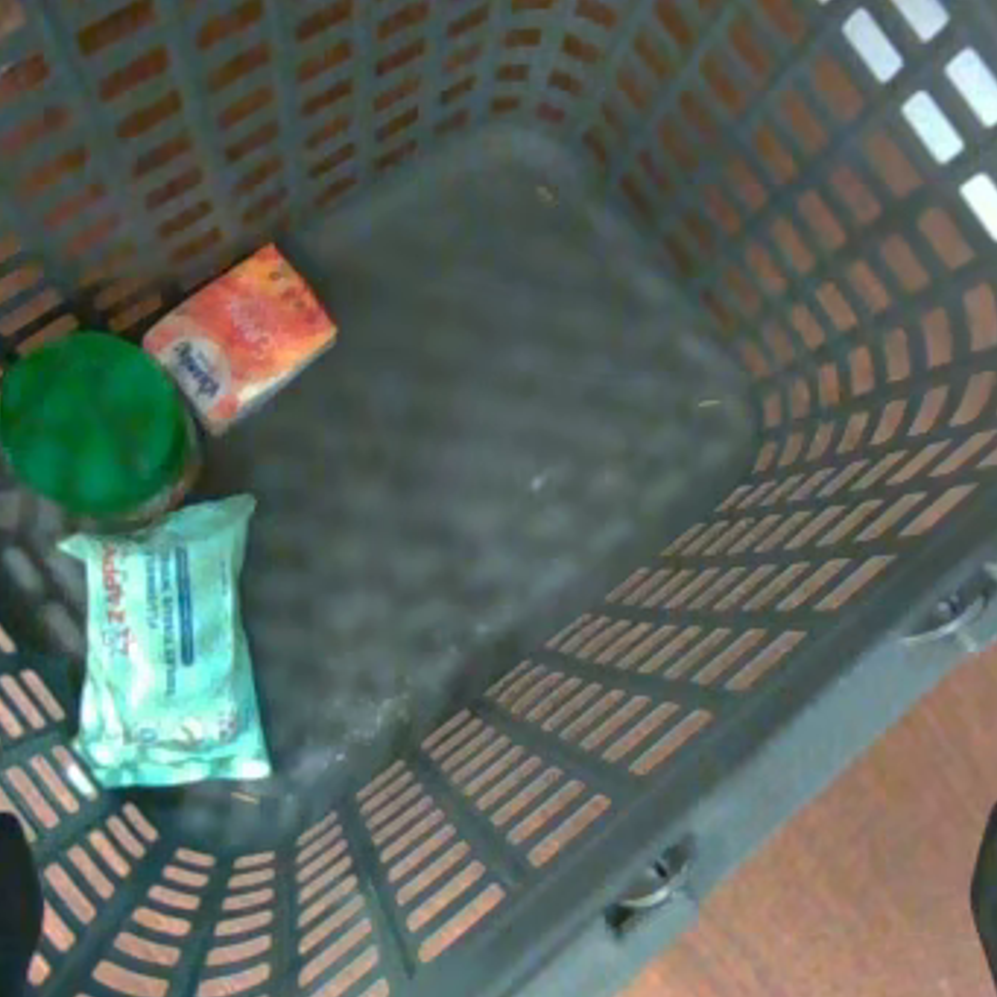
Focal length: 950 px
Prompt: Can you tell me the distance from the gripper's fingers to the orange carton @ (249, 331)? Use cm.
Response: 37.6

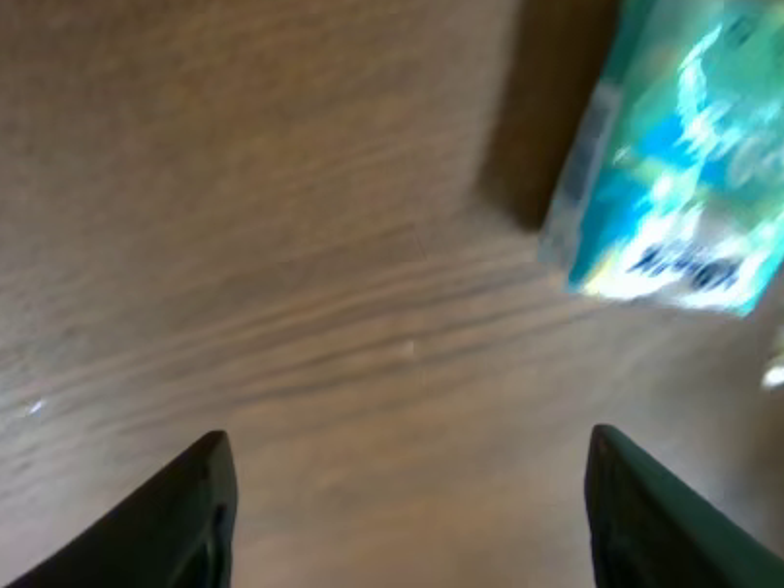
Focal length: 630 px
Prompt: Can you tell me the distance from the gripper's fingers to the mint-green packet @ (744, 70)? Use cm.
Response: 10.0

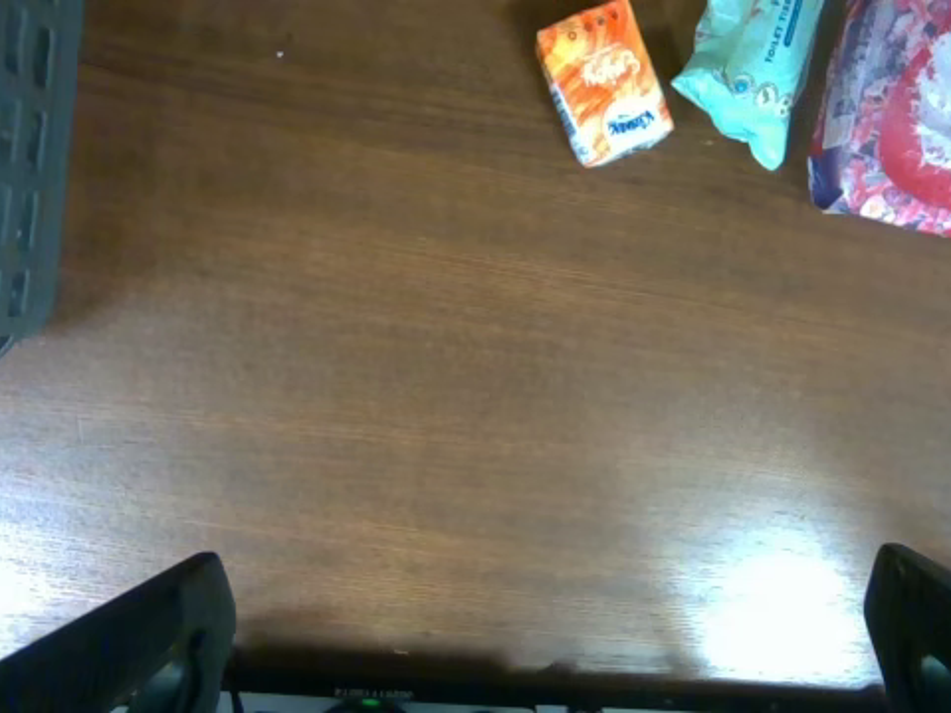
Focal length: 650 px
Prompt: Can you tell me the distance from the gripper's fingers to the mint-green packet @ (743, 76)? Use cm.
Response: 32.0

